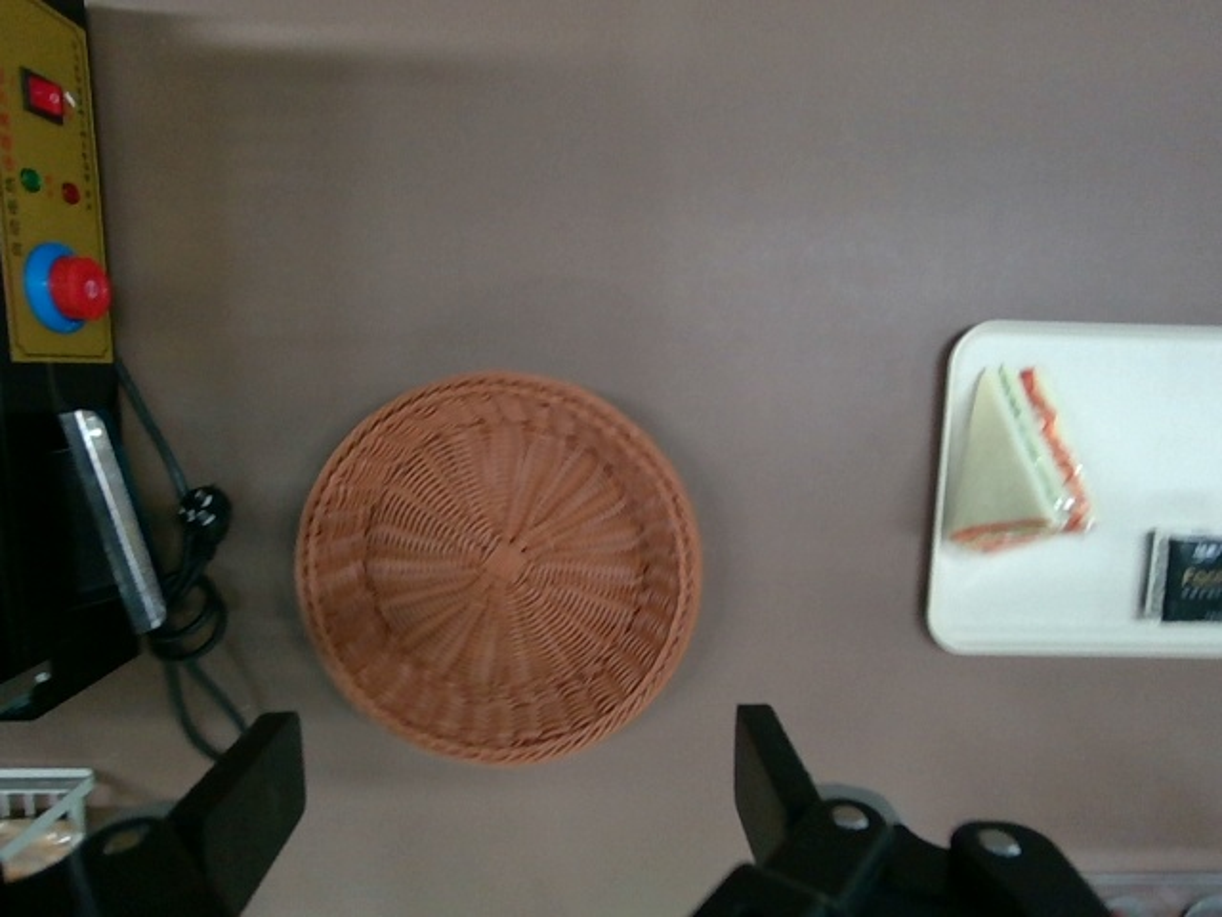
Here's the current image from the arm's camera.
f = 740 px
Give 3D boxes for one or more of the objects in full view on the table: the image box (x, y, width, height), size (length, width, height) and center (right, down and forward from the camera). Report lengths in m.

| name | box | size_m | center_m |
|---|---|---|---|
| round wicker basket | [296, 373, 405, 391] | [0.283, 0.281, 0.056] | [-0.081, 0.082, 0.561] |

